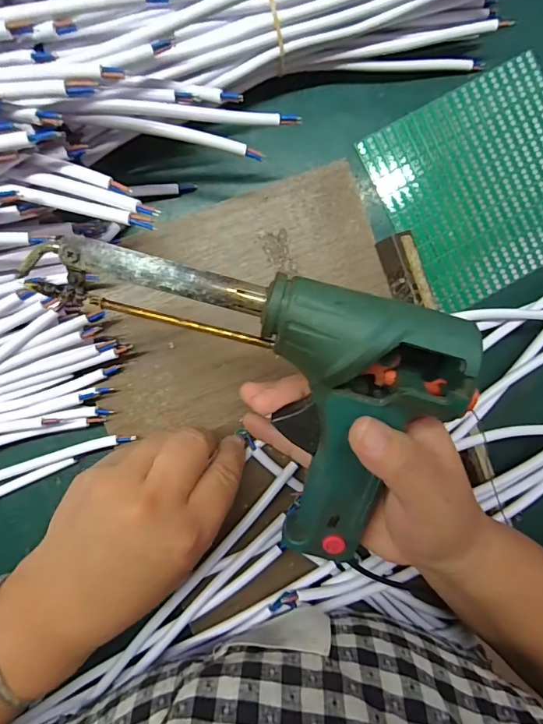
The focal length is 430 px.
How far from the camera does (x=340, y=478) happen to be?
0.669 feet

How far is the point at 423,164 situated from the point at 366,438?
0.673 feet

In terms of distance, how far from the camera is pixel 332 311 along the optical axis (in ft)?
0.549

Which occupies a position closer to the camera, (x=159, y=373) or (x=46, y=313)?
(x=46, y=313)

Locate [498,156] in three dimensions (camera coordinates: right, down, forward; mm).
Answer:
(151, -136, 289)

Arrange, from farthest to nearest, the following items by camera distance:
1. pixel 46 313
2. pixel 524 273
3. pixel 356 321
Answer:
pixel 524 273 → pixel 46 313 → pixel 356 321

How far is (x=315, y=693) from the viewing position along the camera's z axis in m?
0.187

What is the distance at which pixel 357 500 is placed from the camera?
21.1 cm

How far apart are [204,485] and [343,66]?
0.855 feet

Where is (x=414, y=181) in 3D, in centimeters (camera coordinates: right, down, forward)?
(9.5, -11.9, 28.8)

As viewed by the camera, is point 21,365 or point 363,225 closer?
point 21,365

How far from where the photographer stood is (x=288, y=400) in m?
0.207

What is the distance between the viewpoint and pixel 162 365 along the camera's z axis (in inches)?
10.62

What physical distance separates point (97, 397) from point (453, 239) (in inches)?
9.95

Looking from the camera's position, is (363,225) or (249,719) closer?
(249,719)

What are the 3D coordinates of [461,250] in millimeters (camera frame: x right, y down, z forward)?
(128, -75, 293)

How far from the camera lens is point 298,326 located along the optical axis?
168 mm

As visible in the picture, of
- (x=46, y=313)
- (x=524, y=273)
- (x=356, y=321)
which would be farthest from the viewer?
(x=524, y=273)

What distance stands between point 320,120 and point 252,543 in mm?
270

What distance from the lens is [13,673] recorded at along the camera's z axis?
7.55 inches

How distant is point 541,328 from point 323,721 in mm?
255

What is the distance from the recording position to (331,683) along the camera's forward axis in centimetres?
19.1

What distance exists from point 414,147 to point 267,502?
247 millimetres
